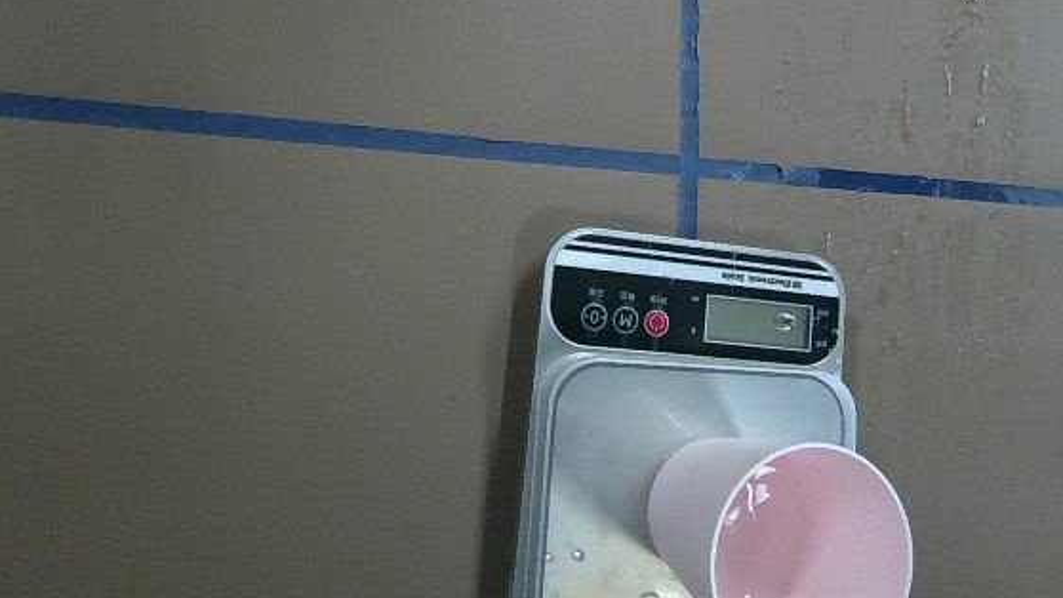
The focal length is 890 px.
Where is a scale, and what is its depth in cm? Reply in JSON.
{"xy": [677, 341], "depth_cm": 39.8}
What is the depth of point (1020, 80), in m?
0.493
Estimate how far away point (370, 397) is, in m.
0.374
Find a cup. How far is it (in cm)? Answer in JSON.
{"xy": [799, 524], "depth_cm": 35.0}
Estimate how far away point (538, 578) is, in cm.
35.4
